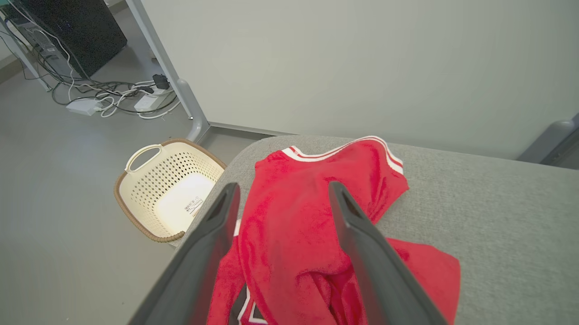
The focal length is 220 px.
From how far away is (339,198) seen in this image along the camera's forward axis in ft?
0.310

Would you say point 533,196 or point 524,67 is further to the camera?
point 524,67

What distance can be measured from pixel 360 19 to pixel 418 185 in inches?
13.84

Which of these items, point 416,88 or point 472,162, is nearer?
point 472,162

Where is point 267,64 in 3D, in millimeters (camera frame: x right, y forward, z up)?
(-55, 540, 264)

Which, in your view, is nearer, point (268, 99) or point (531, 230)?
point (531, 230)

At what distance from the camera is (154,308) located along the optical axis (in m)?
0.050

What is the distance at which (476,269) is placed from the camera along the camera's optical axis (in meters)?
0.177

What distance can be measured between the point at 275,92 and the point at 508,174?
0.509 meters

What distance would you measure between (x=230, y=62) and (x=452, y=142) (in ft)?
1.999

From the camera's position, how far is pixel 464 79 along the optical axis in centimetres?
44.0

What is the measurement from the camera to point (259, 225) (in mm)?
167

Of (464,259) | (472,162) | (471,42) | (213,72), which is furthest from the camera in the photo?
(213,72)

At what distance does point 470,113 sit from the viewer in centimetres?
49.1

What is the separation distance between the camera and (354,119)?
0.598 meters

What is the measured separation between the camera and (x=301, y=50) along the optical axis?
0.491 meters

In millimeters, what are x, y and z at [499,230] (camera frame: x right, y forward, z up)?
(195, 196, -55)

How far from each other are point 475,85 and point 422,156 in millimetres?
320

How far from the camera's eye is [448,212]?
8.44 inches

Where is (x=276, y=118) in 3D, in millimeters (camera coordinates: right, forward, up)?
(-41, 672, 163)

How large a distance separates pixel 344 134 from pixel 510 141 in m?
0.402

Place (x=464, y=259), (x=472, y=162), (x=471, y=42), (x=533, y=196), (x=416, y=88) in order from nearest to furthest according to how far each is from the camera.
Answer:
1. (x=464, y=259)
2. (x=533, y=196)
3. (x=472, y=162)
4. (x=471, y=42)
5. (x=416, y=88)

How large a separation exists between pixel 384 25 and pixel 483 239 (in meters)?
0.403
